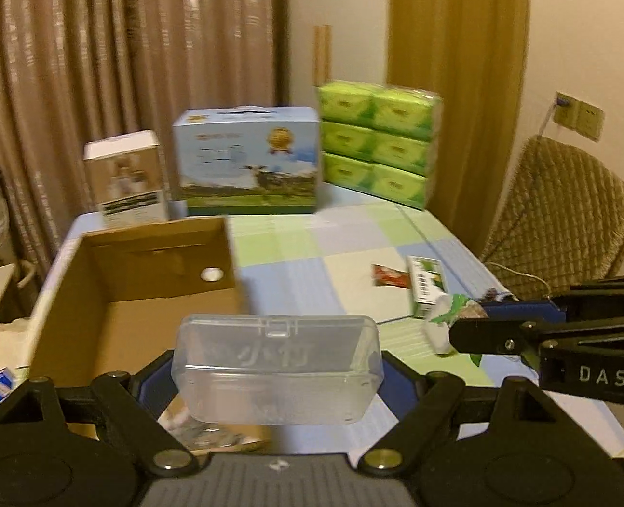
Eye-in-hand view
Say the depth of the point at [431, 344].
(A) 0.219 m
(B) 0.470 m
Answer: B
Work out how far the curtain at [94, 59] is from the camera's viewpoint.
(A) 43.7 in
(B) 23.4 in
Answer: A
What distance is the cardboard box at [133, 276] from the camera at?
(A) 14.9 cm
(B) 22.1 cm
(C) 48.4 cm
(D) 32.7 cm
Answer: C
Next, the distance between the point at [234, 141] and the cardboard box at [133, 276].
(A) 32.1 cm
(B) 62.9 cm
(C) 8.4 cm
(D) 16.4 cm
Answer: A
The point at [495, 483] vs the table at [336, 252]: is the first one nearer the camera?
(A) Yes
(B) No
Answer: A
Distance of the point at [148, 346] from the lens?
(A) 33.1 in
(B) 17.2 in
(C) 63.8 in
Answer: B
